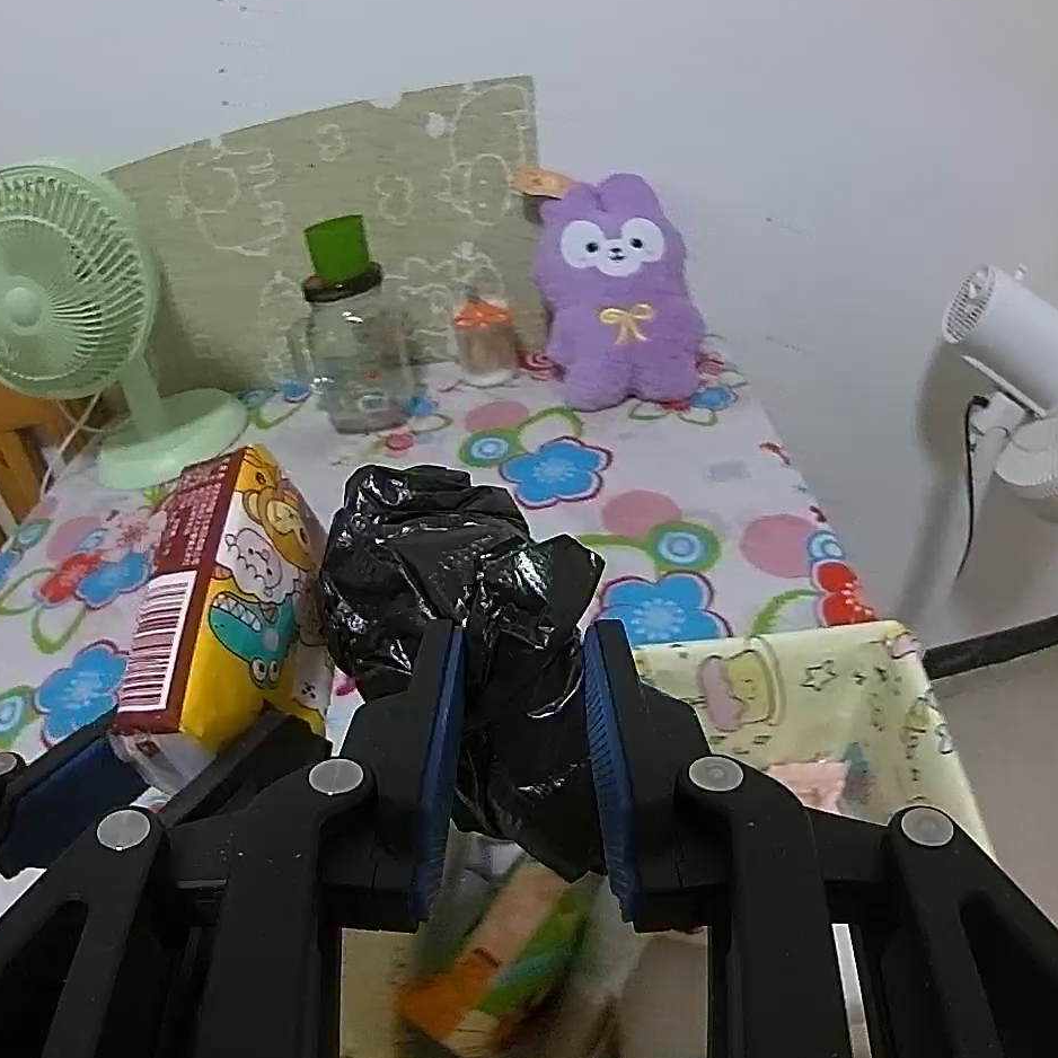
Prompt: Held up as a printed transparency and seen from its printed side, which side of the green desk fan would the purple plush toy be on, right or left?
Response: Right.

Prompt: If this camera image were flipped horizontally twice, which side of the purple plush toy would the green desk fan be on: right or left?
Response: Left.

